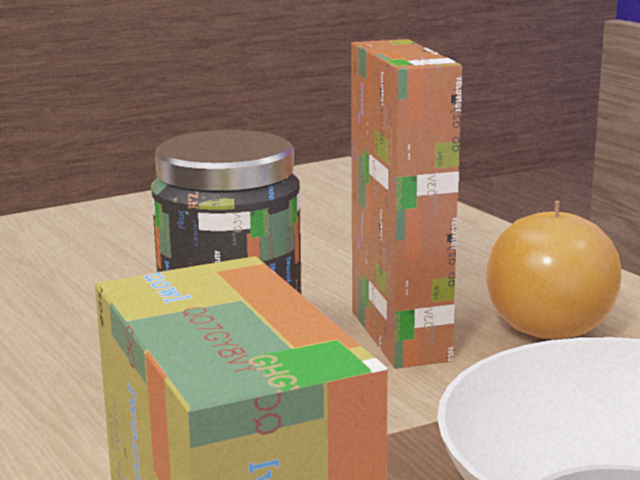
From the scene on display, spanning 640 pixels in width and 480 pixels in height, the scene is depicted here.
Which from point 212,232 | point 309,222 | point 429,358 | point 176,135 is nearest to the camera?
point 212,232

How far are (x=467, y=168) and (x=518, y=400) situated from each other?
11.541 feet

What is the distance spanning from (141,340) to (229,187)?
24.3cm

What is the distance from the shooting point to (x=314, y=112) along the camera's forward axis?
371.3cm

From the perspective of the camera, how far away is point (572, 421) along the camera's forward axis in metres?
0.579

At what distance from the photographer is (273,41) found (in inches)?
140.68

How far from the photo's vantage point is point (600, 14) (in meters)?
4.109

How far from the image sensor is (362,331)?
723mm

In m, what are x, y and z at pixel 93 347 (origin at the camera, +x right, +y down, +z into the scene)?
(-0.141, 0.067, 0.704)

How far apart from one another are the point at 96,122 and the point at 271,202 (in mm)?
2933

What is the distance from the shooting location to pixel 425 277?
65.6 cm

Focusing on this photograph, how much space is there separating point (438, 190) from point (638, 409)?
0.161 m

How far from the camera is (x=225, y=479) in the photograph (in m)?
0.284

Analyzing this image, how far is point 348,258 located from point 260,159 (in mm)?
306

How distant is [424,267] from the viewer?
2.144 feet

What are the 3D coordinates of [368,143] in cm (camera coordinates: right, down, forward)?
(2.9, -5.8, 67.7)

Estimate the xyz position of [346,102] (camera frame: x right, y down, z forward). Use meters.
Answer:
(0.088, -0.457, 3.754)

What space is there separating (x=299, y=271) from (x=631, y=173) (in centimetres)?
77.5

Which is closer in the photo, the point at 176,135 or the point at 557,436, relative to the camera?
the point at 557,436

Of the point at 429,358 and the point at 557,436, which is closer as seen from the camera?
the point at 557,436

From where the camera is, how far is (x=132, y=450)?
1.113 ft

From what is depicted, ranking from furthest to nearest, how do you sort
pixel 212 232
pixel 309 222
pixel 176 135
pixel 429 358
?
pixel 176 135
pixel 309 222
pixel 429 358
pixel 212 232

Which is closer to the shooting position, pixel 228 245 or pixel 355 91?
pixel 228 245
